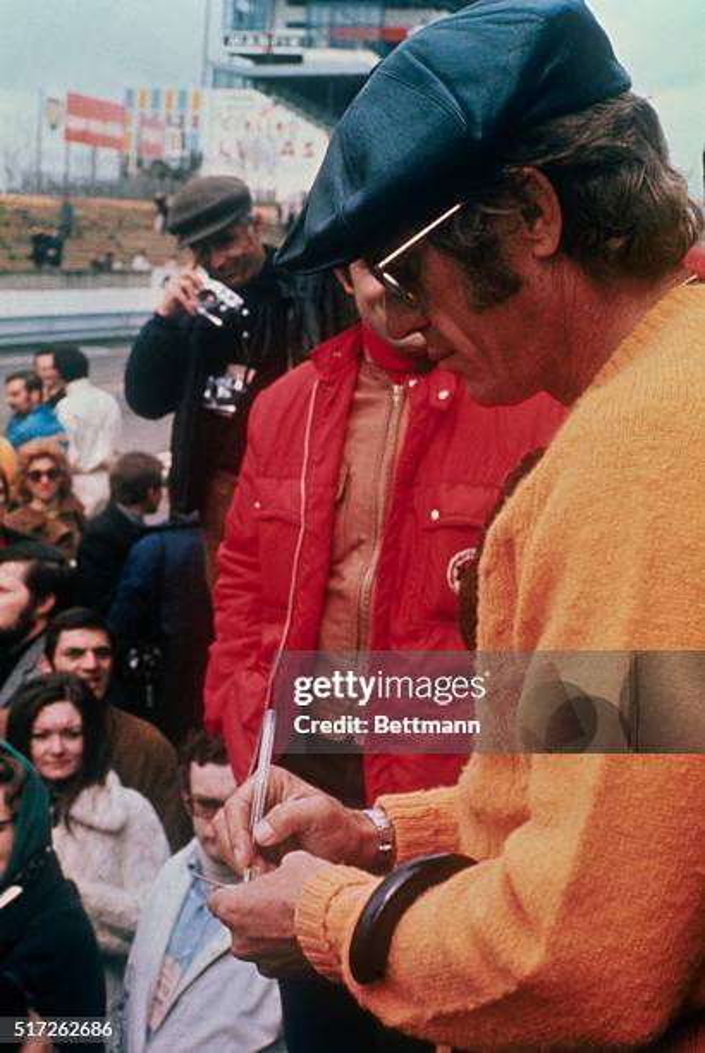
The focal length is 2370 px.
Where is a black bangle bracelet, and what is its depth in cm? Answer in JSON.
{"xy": [394, 909], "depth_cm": 150.6}
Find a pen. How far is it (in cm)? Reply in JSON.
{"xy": [262, 775], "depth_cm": 187.8}
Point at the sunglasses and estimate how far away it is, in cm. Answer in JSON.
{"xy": [394, 262], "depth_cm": 153.6}
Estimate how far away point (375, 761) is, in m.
2.104
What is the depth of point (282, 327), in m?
2.552
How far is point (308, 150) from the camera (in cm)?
240.2
